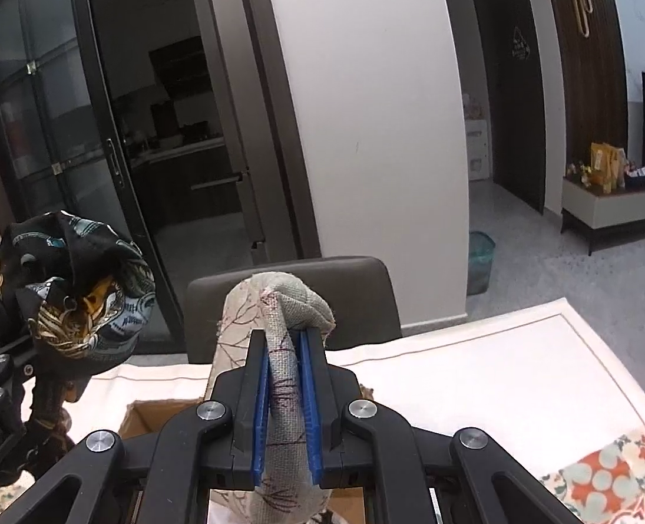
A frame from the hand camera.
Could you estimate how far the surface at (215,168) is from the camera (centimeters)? 314.0
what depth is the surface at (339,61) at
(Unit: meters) 1.056
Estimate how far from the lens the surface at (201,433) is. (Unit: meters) 0.070
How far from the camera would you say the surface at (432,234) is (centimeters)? 135.8
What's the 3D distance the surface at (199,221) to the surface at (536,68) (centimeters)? 322.6
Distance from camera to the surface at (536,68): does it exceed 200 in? No
